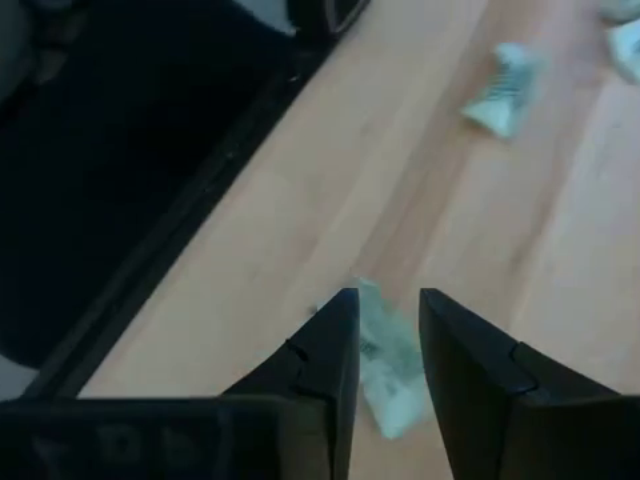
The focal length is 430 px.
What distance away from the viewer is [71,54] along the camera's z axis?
18.91 inches

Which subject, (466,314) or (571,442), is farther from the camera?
(466,314)

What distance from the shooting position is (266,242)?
0.637 ft

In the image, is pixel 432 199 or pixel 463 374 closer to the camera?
pixel 463 374

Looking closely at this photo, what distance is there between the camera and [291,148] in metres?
0.214

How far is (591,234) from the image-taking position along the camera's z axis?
17.6 centimetres

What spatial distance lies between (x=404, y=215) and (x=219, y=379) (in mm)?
102

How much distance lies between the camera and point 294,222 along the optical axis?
0.197 metres

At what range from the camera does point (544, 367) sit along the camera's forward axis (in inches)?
2.52

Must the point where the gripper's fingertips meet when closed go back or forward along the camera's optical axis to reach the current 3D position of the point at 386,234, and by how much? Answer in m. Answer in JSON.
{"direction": "forward", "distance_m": 0.081}

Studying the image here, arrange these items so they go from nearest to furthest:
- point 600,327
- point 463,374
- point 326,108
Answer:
1. point 463,374
2. point 600,327
3. point 326,108

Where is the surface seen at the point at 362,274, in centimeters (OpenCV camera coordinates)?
(1.8, 1.4, 18.2)

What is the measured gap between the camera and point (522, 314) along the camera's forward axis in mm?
167

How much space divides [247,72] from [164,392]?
17.5cm

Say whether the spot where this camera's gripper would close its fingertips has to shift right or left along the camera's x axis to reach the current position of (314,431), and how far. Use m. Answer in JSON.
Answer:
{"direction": "left", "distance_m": 0.021}

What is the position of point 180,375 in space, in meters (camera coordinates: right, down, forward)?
(-0.054, 0.053, 0.174)

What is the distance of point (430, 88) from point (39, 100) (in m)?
0.418

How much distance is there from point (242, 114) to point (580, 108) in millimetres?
171

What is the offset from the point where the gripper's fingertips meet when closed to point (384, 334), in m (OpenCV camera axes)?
(0.005, 0.018, 0.058)

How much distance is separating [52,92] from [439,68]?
1.353ft

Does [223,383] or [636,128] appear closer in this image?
[223,383]

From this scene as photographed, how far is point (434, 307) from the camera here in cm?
9.1

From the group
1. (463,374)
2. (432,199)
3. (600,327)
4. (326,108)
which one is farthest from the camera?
(326,108)

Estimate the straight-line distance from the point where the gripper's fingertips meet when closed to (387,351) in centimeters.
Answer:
6.0

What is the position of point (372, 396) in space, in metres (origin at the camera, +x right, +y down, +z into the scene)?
(0.020, 0.057, 0.158)

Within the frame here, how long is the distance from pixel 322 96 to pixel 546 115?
113 millimetres

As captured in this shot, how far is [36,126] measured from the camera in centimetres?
44.5
